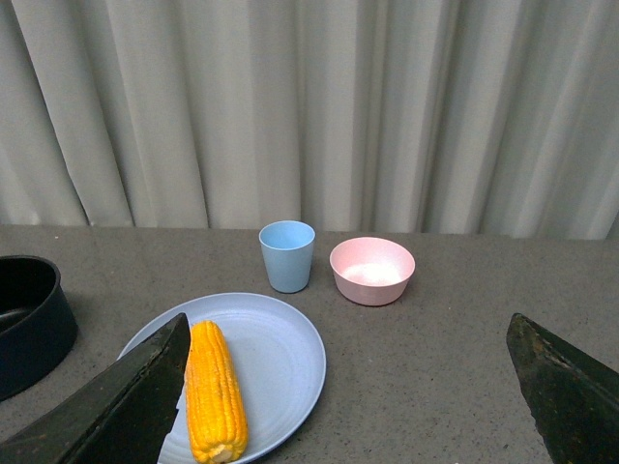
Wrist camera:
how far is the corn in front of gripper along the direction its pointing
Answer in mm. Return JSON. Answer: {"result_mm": 136}
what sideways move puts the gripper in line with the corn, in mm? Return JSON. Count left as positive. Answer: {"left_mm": 90}
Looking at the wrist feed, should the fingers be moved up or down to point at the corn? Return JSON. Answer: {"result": "down"}
